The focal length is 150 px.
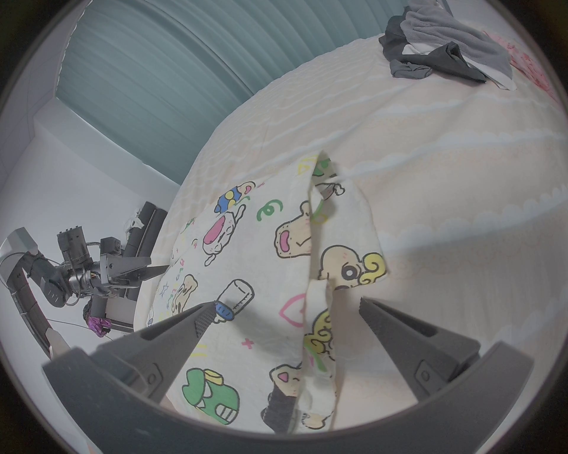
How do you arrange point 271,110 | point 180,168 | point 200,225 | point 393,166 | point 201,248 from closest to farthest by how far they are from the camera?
point 393,166 → point 201,248 → point 200,225 → point 271,110 → point 180,168

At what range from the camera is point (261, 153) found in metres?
0.266

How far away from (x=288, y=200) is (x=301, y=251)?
0.033 meters

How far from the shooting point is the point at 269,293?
0.268 ft

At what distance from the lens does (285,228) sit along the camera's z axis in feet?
0.295

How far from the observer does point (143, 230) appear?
4.766ft

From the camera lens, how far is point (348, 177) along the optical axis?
0.134 metres

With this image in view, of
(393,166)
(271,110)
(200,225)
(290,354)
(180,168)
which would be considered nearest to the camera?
(290,354)

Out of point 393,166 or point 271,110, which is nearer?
point 393,166

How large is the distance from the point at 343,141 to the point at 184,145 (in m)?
1.904

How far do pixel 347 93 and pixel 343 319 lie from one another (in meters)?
0.332

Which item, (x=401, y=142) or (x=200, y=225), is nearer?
(x=401, y=142)

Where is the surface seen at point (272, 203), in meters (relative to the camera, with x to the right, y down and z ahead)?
(-0.008, -0.016, 0.101)

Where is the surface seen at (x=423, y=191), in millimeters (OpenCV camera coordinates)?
(104, -26, 88)

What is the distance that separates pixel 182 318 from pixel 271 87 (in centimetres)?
102.9

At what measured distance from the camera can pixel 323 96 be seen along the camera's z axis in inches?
9.77

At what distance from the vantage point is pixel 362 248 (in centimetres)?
9.5

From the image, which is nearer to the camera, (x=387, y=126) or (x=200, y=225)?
(x=387, y=126)

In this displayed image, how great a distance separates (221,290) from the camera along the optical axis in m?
0.098

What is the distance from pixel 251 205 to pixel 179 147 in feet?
6.441

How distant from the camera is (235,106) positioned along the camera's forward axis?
111.3 cm

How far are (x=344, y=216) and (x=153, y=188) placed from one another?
237.0 centimetres

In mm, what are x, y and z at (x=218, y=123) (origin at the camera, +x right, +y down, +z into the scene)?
(-635, -1007, 1237)
